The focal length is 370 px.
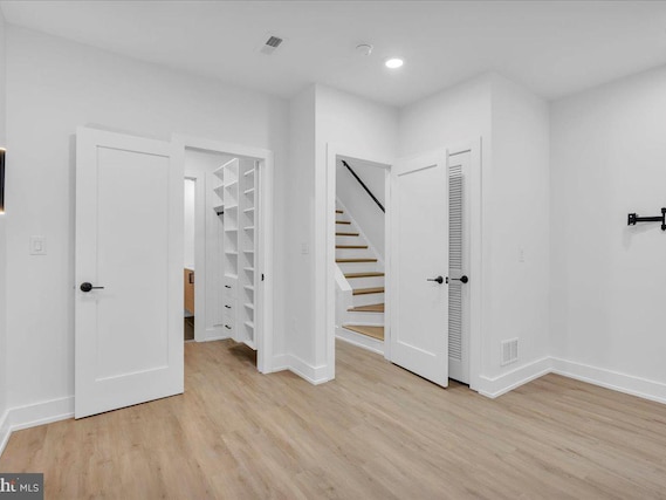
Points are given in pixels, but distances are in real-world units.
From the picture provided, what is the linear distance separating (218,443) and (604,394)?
9.90 ft

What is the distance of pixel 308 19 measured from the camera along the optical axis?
7.77ft

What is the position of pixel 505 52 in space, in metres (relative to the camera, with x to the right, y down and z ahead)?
(1.27, -1.45, 2.71)

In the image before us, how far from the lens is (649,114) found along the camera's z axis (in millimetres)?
2947

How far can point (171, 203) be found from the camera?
2.91m

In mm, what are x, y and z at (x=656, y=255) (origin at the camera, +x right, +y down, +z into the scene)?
(2561, 46, 2908)

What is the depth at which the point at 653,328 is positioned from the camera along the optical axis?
293cm

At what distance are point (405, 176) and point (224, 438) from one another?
265 centimetres

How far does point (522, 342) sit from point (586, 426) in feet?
2.91

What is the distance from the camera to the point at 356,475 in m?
1.94

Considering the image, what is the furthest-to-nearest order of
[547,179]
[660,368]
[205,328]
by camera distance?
[205,328] > [547,179] > [660,368]

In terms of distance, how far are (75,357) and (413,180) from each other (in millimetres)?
3010

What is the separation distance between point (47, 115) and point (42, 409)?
198 cm

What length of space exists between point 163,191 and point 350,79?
181 centimetres

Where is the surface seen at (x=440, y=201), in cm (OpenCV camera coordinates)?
(93, -41, 317)

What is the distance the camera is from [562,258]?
3.48 m

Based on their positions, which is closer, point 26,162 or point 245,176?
point 26,162

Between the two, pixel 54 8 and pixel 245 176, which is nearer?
pixel 54 8

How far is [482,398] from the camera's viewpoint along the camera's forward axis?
2920 mm

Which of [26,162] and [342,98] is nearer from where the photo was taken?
[26,162]

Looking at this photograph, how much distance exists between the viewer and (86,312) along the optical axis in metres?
2.58

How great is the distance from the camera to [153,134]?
2.94 m

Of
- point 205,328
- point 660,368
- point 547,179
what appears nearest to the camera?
point 660,368
